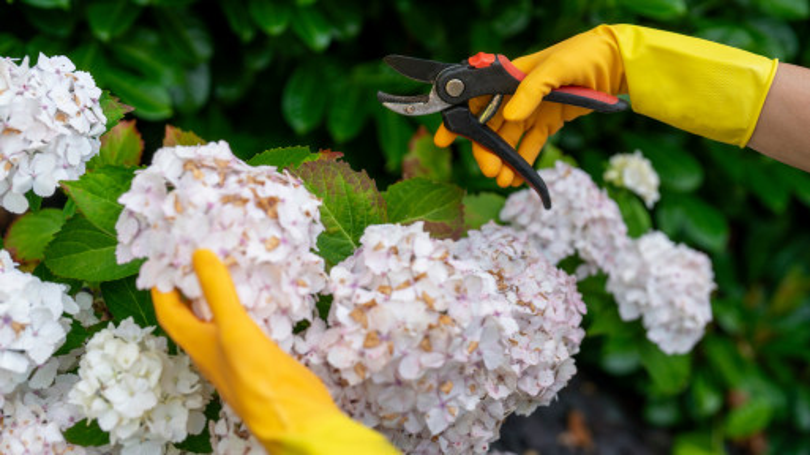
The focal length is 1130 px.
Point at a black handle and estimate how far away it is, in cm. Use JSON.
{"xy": [496, 146], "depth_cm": 93.5}
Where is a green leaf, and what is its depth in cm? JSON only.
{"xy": [343, 206], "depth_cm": 86.2}
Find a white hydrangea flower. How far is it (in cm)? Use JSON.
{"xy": [226, 228], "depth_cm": 73.8}
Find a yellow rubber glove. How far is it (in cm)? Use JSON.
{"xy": [637, 73], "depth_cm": 99.6}
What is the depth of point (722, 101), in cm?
98.3
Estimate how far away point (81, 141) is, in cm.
83.9
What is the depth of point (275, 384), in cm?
72.6
